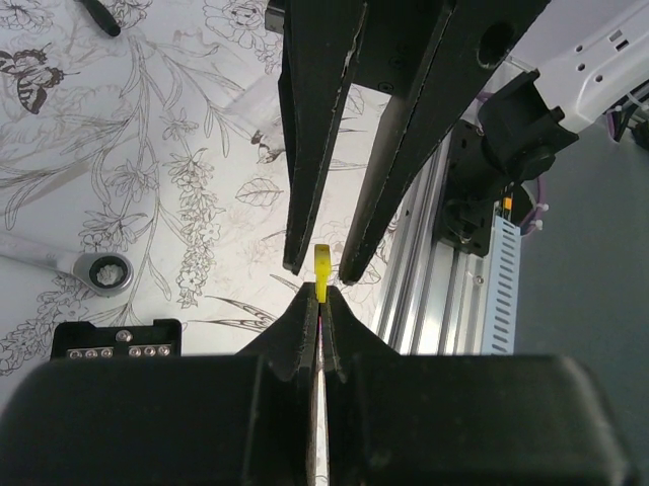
Prompt: Out of the small yellow fuse at (321, 271) and the silver wrench at (98, 268), which is closer in?
Response: The small yellow fuse

Prompt: How far is the thin black stick at (99, 14) from me, looking through this camera? Use metres.
Response: Around 0.422 m

Prompt: Can you estimate how far the thin black stick at (99, 14) is from the small yellow fuse at (321, 271)? Use metres.
Response: Around 0.457 m

Prompt: Is the point at (189, 210) less than 0.28 m away from where the picture was taken?
Response: No

Prompt: distance from camera to the point at (476, 171)? Use metres.
Response: Around 0.458 m

Prompt: the point at (329, 312) or the point at (242, 49) nearer to camera
Response: The point at (329, 312)

